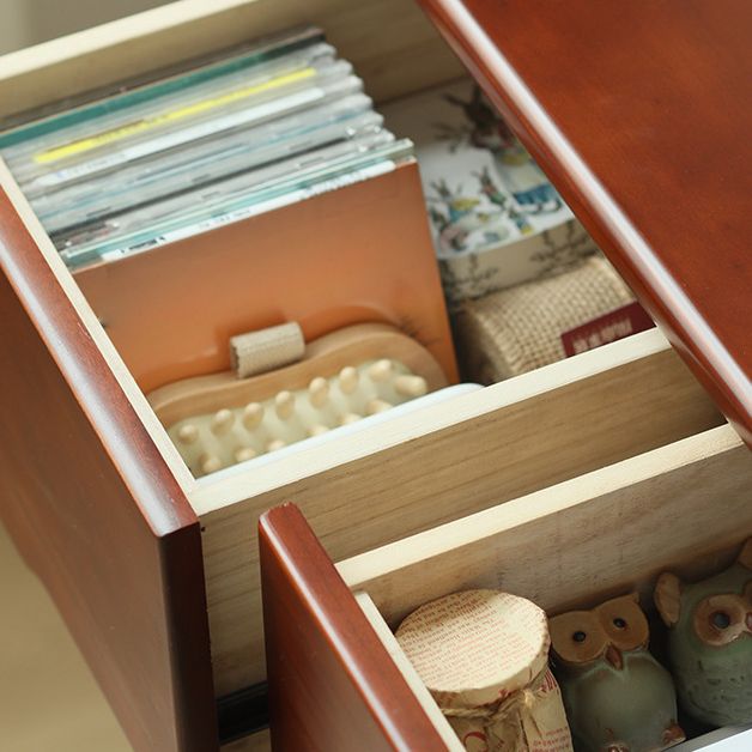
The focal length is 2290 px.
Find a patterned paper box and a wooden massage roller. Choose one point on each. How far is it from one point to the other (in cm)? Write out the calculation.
Patterned paper box: at (484, 195), depth ≈ 108.6 cm
Wooden massage roller: at (292, 394), depth ≈ 98.8 cm
Gap in the image plane ≈ 12.8 cm
Depth gap = 108.6 - 98.8 = 9.8 cm
Straight-line distance = sqrt(gap in the image plane^2 + depth gap^2) = sqrt(12.8^2 + 9.8^2) = 16.1 cm
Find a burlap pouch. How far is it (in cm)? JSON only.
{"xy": [534, 320], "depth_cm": 103.5}
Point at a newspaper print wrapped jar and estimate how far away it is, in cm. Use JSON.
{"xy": [489, 671], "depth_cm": 76.9}
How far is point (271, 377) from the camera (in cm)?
98.8
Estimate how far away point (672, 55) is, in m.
0.877
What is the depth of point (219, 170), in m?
0.989
